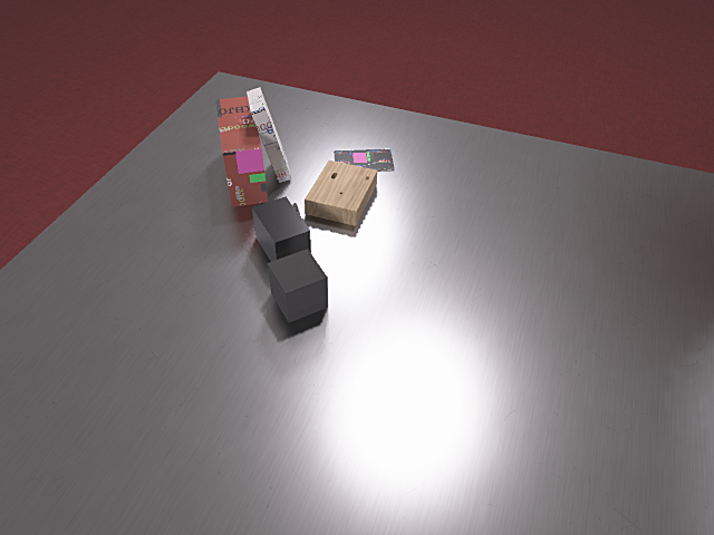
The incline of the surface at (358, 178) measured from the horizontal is 0°.
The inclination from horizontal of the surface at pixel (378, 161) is 0°.
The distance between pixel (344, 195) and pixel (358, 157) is 0.123 metres.
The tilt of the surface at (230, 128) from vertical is 90°.
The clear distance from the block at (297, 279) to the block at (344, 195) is 0.107 metres.
